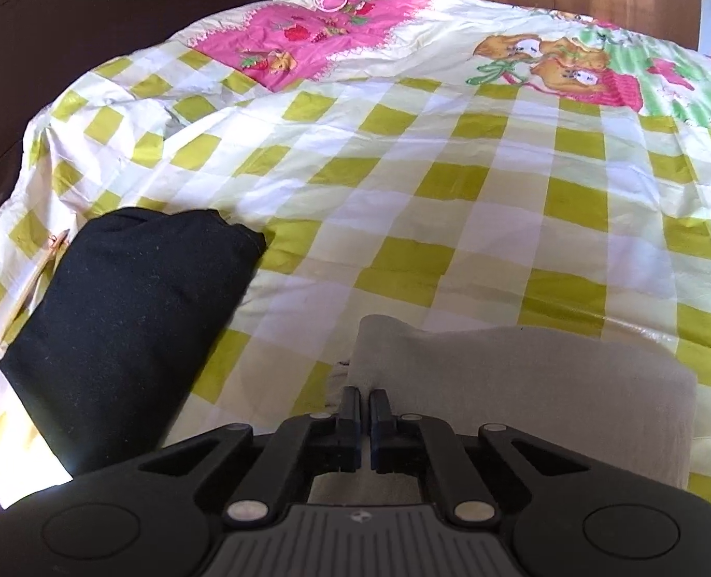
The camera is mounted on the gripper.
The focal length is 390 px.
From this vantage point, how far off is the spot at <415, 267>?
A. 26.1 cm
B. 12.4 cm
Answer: A
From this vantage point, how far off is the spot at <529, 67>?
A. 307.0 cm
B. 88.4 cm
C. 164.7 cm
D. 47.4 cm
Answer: D
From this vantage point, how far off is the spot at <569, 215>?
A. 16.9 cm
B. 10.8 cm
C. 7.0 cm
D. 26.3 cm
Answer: D
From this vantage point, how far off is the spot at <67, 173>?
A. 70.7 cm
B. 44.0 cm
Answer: B
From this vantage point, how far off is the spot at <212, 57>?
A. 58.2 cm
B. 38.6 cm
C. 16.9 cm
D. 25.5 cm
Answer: A
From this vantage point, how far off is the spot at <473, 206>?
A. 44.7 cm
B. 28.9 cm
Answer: B
